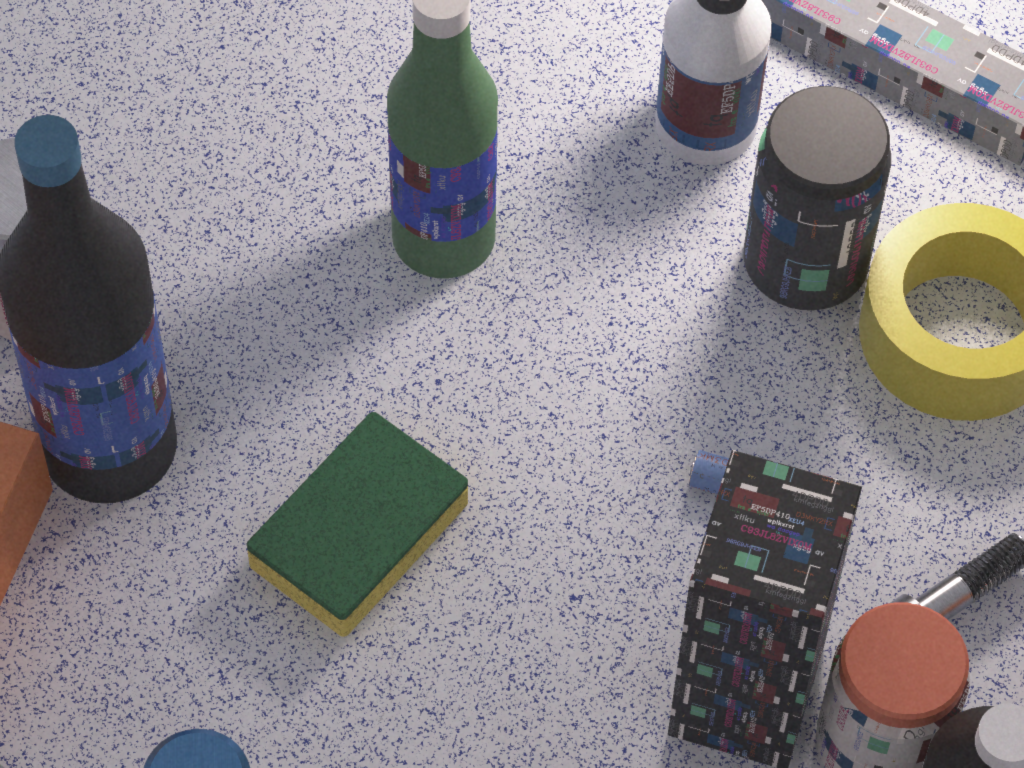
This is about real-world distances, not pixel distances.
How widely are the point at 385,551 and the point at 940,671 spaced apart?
0.310 m

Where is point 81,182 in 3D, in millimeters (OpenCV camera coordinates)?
(-207, -97, 1512)

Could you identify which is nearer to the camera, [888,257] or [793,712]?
[793,712]

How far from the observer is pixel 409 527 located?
5.567 ft

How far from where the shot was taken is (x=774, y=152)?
169.6 cm

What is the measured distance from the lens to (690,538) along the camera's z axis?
172.7 cm

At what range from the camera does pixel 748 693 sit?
1593 millimetres

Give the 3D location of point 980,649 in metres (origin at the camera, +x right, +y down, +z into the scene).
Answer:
(0.252, 0.143, 1.697)

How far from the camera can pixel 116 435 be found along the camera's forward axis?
1669mm

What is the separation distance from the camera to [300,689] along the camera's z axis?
168.0cm

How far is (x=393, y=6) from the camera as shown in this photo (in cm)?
190.0

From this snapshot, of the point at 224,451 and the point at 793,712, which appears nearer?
the point at 793,712

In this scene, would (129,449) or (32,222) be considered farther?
(129,449)

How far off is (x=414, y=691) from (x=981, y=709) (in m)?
0.310

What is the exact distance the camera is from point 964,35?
6.059 ft

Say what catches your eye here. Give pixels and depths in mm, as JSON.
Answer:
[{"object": "sponge", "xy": [358, 523], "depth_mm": 1697}, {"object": "jar", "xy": [891, 688], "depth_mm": 1568}]

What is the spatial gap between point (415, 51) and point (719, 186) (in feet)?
0.859

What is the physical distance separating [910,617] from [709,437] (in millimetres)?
212
